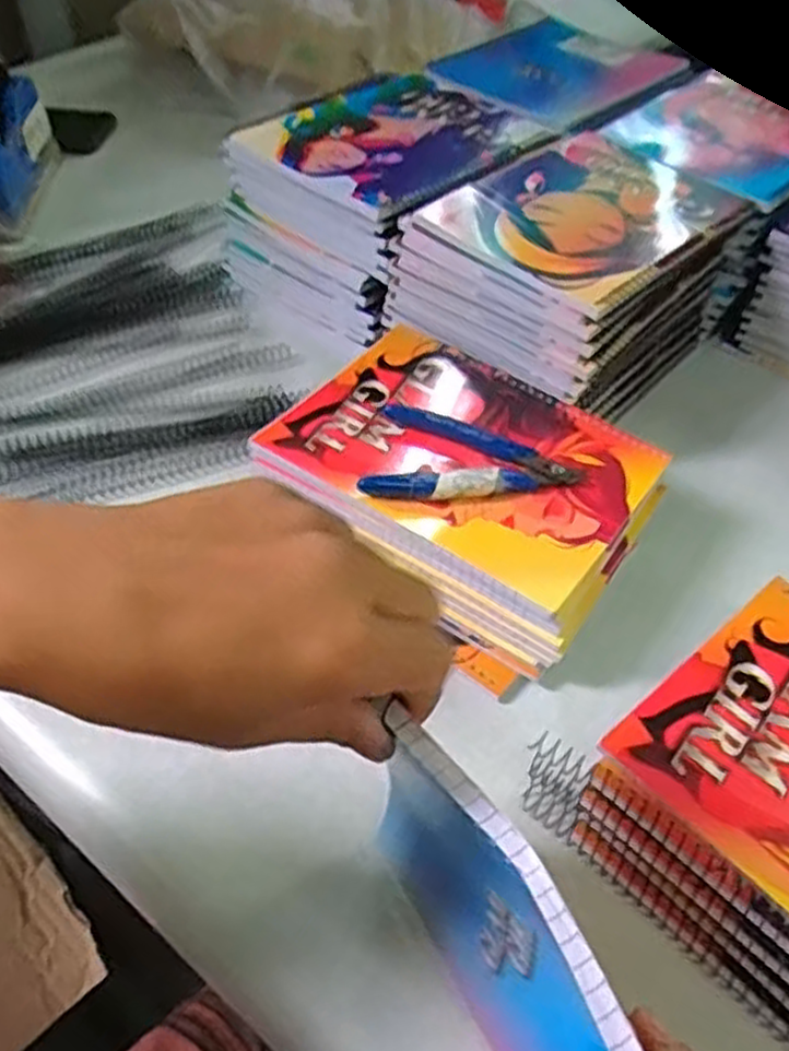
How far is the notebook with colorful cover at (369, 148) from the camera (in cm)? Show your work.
Endpoints: (227, 152), (551, 134)
Physical span ≈ 24.2 cm
Span in pixels = sqrt((551 - 227)^2 + (152 - 134)^2) = 324 px
Focal length ≈ 820 px
Distance = focal length * physical span / span in pixels = 820 * 24.2 / 324 = 61.2 cm
